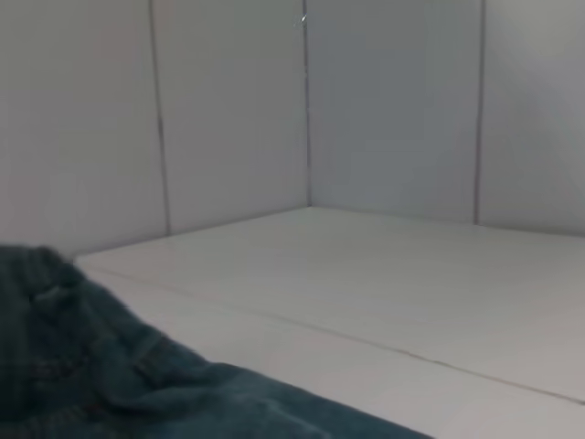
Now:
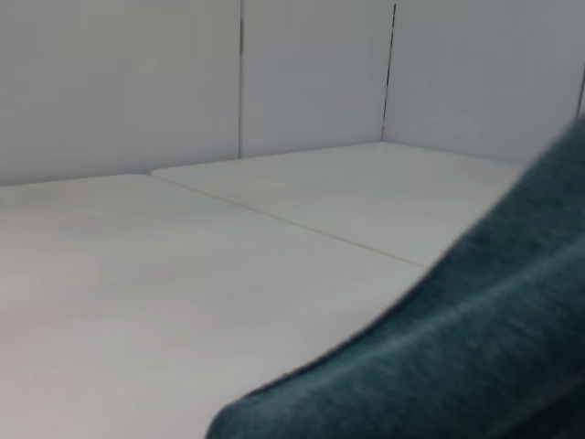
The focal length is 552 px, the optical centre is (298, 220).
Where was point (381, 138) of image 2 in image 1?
[308, 201]
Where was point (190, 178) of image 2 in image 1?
[114, 262]
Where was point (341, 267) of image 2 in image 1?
[248, 342]
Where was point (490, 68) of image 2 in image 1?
[397, 131]
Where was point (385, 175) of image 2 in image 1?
[307, 239]
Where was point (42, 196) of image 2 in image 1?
out of view
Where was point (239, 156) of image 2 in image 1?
[167, 233]
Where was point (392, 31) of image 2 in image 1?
[307, 103]
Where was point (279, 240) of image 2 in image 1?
[192, 320]
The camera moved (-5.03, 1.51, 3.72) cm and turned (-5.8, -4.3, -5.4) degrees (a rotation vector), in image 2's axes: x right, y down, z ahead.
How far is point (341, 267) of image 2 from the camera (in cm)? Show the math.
Match in image 1: (248, 342)
Lens distortion: small
With the camera's turn undone = (248, 342) rotated by (5.8, 4.3, 5.4) degrees = (282, 281)
Shift in x = 282 - 341 = -59 px
Pixels from centre = 282 - 298 = -16 px
Depth = (focal length * move right - pixels from centre * move ahead) / shift = (552 * (-5.03) - (-16) * 3.72) / (-59) = (-2776.56 - (-59.52)) / (-59) = -2717.04 / (-59) = 46.1 cm
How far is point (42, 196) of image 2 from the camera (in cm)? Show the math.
Match in image 1: out of view, so can't triangulate
Depth ~ 63.8 cm
